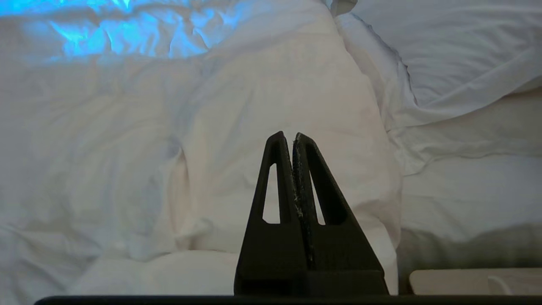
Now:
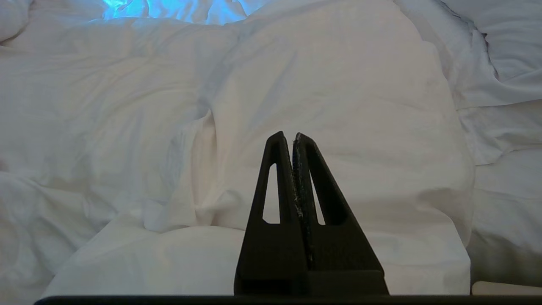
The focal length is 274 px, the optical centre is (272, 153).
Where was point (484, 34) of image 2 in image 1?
[406, 66]
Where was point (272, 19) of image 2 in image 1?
[230, 58]
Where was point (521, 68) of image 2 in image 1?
[432, 95]
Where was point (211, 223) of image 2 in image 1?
[189, 247]
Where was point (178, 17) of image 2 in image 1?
[141, 50]
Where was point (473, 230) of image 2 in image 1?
[405, 229]
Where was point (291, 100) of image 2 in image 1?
[250, 135]
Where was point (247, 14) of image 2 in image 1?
[208, 47]
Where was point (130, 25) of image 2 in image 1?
[94, 62]
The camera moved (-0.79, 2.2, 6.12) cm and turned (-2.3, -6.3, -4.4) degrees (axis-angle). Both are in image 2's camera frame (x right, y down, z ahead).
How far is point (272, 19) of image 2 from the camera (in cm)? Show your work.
In image 1: (230, 58)
Lens distortion: small
Without the rotation = (230, 58) rotated by (2.3, 6.3, 4.4) degrees = (268, 45)
Shift in y = 45 - 19 = 26 px
Pixels from centre = 45 - 153 = -108 px
Depth = (focal length * move down - pixels from centre * move ahead) / shift = (274 * 2.2 - (-108) * 6.12) / 26 = (602.8 - (-660.96)) / 26 = 1263.76 / 26 = 48.6 cm
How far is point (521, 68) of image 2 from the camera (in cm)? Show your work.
In image 1: (432, 95)
Lens distortion: small
Without the rotation = (432, 95) rotated by (2.3, 6.3, 4.4) degrees = (482, 93)
Shift in x = 482 - 521 = -39 px
Pixels from centre = 482 - 272 = 210 px
Depth = (focal length * move right - pixels from centre * move ahead) / shift = (274 * (-0.79) - 210 * 6.12) / (-39) = (-216.46 - 1285.2) / (-39) = -1501.66 / (-39) = 38.5 cm
